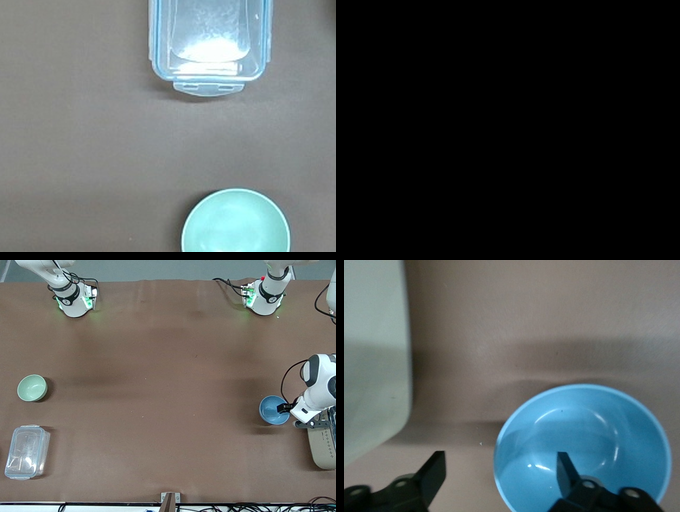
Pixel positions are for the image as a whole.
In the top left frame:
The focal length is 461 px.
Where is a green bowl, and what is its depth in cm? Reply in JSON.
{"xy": [235, 242], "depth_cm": 60.9}
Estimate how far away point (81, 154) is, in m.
0.613
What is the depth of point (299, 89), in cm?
60.1
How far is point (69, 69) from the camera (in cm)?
60.4
